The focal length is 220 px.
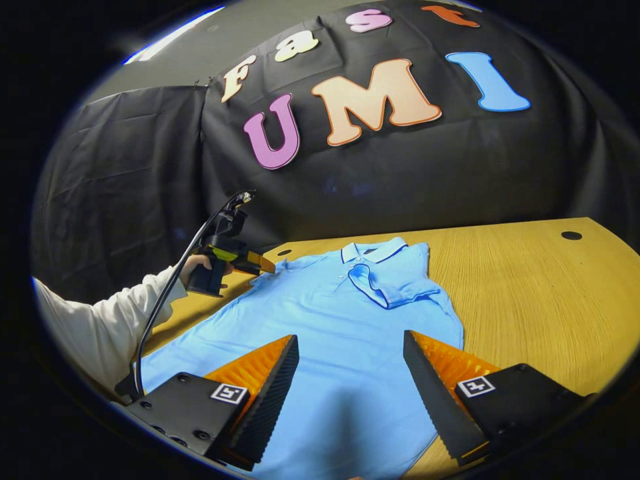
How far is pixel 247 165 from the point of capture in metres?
0.831

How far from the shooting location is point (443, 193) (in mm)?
505

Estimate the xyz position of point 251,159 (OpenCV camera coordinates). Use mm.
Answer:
(-299, -382, 807)

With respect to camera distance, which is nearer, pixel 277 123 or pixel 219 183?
pixel 277 123

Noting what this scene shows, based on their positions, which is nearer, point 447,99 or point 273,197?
point 447,99

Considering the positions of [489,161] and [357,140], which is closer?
[489,161]

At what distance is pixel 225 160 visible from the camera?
892mm

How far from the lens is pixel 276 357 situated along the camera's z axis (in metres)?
0.109

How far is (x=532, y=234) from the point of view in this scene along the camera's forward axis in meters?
0.305

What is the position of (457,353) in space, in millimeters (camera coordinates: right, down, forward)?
(77, 76, 89)

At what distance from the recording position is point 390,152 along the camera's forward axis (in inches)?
21.29

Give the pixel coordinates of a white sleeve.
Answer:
(96, 319)

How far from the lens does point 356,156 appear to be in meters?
0.600

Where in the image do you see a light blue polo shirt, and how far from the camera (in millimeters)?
[336, 333], 248 millimeters

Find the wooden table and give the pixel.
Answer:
(543, 300)

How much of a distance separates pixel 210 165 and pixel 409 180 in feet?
3.162

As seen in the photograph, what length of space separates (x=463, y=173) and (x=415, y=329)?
0.484m

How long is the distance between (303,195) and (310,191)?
3.5 centimetres

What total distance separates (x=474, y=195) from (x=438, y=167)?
5.29 inches

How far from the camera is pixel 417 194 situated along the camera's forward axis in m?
0.549
